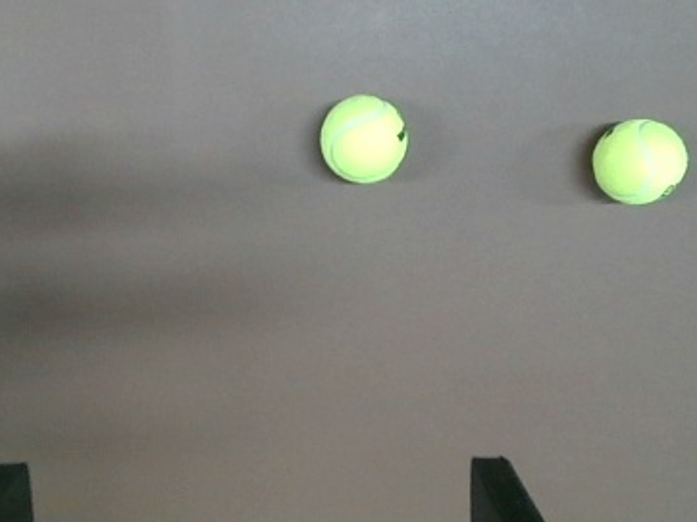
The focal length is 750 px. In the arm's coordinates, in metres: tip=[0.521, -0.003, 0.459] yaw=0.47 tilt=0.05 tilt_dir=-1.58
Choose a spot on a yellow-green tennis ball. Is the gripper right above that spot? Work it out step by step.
Yellow-green tennis ball: pixel (362, 130)
Spot straight below the gripper: (295, 184)
Error right in the picture ≈ 0.051 m
Error up in the picture ≈ 0.048 m
Picture right, in the arm's axes = (cos(yaw), sin(yaw)) = (cos(0.47), sin(0.47)) = (0.892, 0.453)
Picture up, in the arm's axes = (-sin(yaw), cos(yaw)) = (-0.453, 0.892)
Move = error right × picture right + error up × picture up = 0.051 × (0.892, 0.453) + 0.048 × (-0.453, 0.892) = (0.024, 0.066) m
Target = tip + move = (0.521, -0.003) + (0.024, 0.066) = (0.545, 0.063) m
Distance to move = √(0.024² + 0.066²) = 0.070 m
Lined up (within 0.02 m)? 0.070 ≥ 0.02, so no
